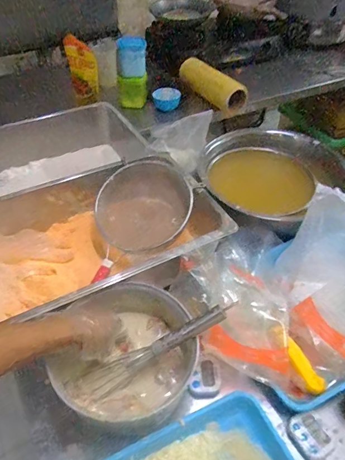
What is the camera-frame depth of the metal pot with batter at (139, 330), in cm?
61.8
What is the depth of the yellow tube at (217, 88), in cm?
128.6
